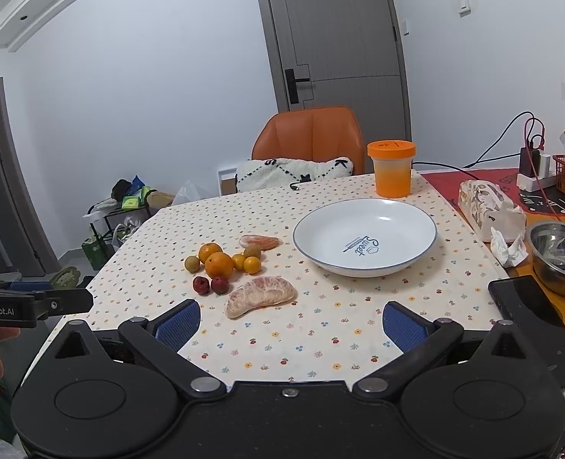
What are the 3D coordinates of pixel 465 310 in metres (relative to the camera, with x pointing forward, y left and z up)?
(0.263, -0.204, -0.090)

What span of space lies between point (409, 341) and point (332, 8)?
2.010 meters

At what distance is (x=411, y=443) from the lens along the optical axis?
36 mm

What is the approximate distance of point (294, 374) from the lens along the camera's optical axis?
24.8 centimetres

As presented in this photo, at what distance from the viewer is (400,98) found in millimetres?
1687

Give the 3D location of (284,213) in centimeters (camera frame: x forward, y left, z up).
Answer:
(58.8, -0.5, 3.4)

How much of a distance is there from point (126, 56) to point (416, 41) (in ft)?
6.443

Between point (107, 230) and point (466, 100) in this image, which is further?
point (107, 230)

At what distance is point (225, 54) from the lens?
5.281 feet

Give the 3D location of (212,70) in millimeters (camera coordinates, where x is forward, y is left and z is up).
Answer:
(1658, 473, 1064)

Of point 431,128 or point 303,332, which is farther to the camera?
point 431,128

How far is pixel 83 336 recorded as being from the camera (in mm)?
68

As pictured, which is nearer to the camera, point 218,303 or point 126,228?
point 218,303

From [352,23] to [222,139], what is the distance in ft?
3.942

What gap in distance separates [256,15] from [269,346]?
1943 mm

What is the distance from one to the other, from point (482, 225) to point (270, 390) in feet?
1.389

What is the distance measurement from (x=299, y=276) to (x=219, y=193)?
175.7 centimetres

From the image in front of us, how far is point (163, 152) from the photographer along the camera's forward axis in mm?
1920

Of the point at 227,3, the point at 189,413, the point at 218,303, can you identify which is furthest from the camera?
the point at 227,3

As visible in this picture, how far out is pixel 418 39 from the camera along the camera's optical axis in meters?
1.252

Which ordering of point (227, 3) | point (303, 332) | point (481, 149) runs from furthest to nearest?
point (227, 3), point (481, 149), point (303, 332)

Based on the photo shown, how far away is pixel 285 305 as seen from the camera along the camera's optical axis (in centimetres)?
33.8

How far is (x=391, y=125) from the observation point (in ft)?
5.842
